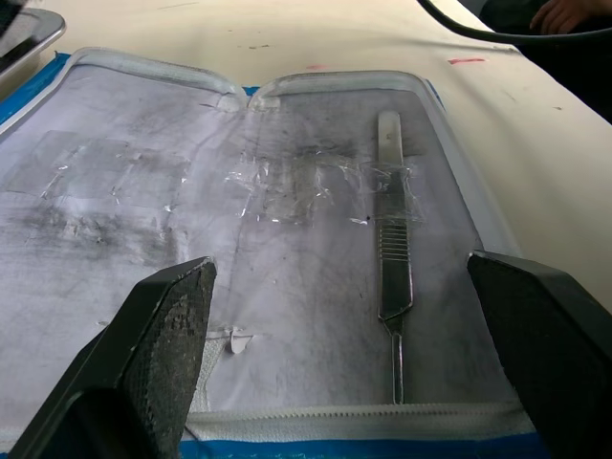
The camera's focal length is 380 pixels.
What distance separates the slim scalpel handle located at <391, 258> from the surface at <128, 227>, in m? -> ~0.074 meters
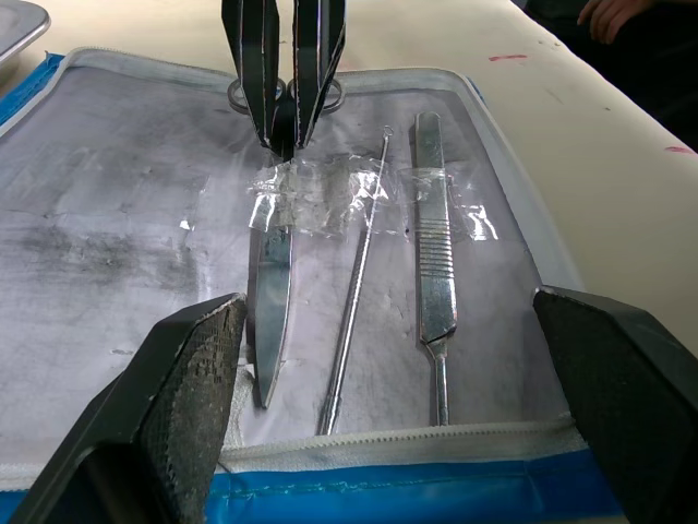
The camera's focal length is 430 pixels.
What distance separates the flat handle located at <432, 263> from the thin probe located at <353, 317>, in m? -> ~0.024 meters
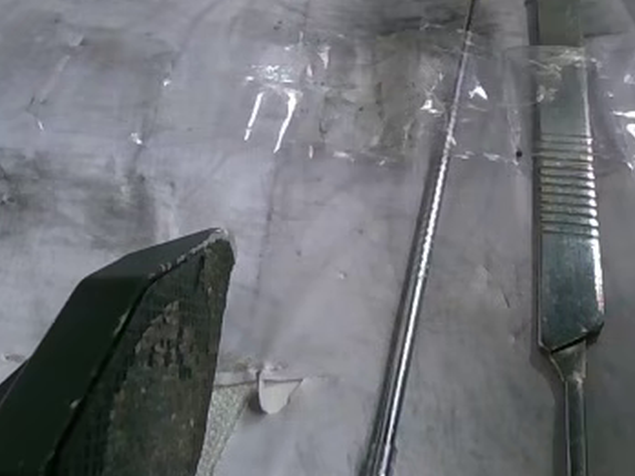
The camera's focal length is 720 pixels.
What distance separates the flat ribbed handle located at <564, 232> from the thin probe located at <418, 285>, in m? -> ~0.022 meters
